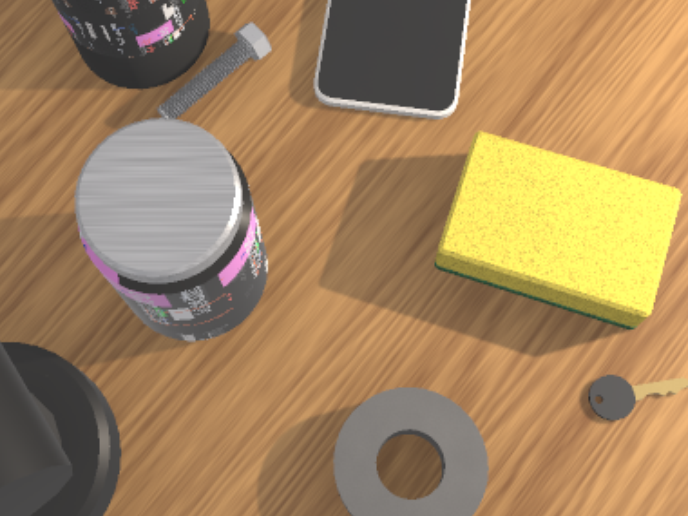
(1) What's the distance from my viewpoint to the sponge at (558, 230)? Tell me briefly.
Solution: 55.5 centimeters.
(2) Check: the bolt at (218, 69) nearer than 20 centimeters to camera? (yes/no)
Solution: No.
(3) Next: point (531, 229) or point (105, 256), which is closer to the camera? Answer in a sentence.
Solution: I'd say point (105, 256).
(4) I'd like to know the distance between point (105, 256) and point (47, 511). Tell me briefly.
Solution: About 13.7 centimeters.
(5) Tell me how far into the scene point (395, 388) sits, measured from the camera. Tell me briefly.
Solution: 54.9 centimeters, roughly.
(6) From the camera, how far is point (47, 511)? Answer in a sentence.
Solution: The depth is 51.8 centimeters.
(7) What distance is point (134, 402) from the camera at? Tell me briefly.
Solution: 56.7 centimeters from the camera.
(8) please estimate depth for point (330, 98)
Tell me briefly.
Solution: Somewhere near 60.1 centimeters.
